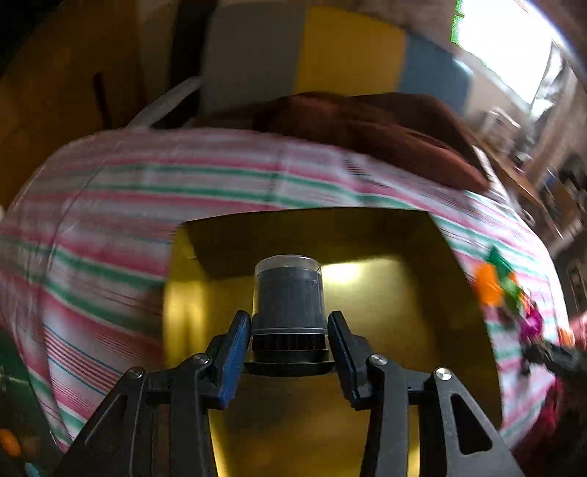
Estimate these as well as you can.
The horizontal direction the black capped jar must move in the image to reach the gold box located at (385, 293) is right.
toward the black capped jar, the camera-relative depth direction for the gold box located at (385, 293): closer
